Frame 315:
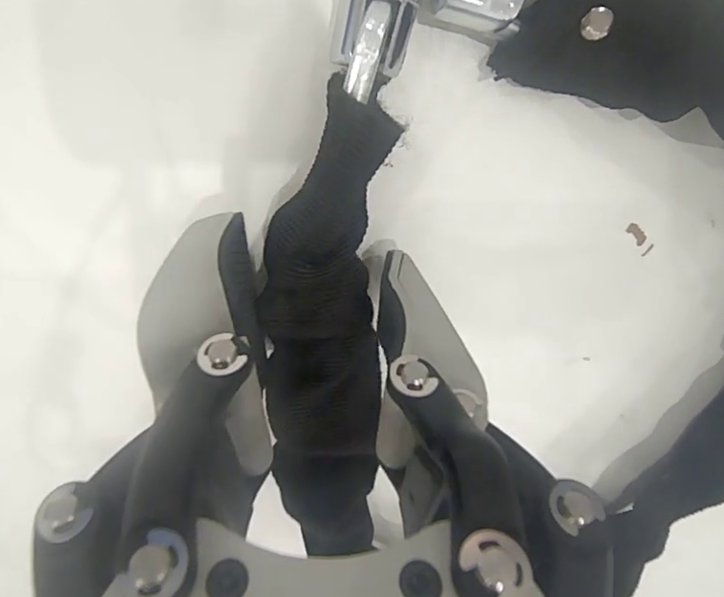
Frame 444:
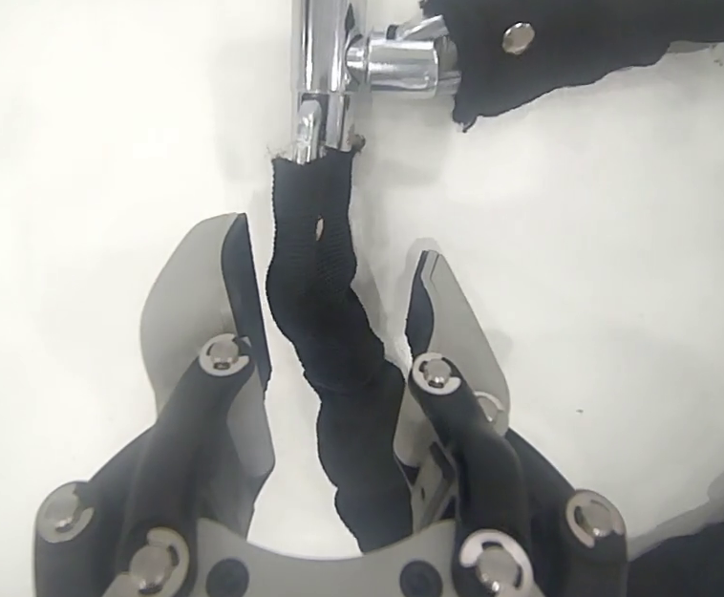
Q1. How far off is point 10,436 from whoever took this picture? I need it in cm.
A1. Close to 20.7 centimetres.

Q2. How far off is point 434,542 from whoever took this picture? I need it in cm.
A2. 6.8 centimetres.

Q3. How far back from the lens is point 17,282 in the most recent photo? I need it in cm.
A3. It's about 17.1 centimetres away.

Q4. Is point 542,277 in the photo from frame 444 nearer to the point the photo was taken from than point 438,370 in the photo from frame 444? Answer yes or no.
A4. No.

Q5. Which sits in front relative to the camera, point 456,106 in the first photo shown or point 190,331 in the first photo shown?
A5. Looks like point 190,331 in the first photo shown.

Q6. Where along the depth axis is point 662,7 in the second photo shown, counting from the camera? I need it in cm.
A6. About 9.0 centimetres.

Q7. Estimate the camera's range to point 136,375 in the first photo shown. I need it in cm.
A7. Roughly 14.4 centimetres from the viewpoint.

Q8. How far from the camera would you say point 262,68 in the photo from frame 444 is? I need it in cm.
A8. 12.6 centimetres, roughly.

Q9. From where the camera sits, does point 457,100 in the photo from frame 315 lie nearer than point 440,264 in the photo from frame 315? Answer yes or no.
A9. Yes.

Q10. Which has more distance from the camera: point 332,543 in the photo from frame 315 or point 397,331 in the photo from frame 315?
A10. Point 332,543 in the photo from frame 315, it's more distant.

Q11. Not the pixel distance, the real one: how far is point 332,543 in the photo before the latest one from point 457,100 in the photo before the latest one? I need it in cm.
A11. Straight line: 12.3 centimetres.

